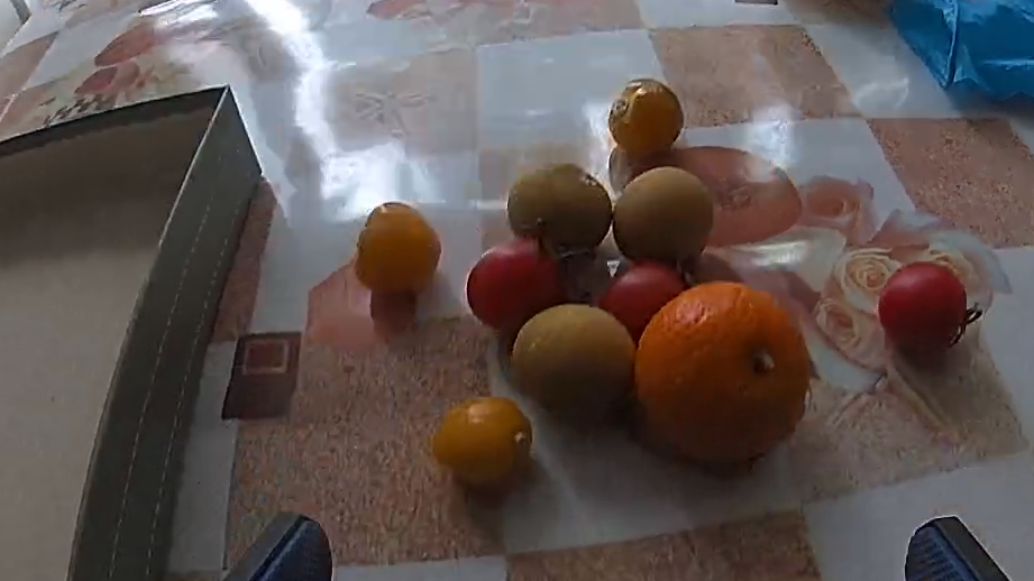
**Question:** If I stand where the camera is, which way do I move my hand to go from the small yellow fruit at (648,112) to the small orange fruit at (397,245), left or right?
**Answer:** Left

**Question:** Would pushing the small orange fruit at (397,245) toward the small yellow fruit at (648,112) send it rightward in this image?
**Answer:** Yes

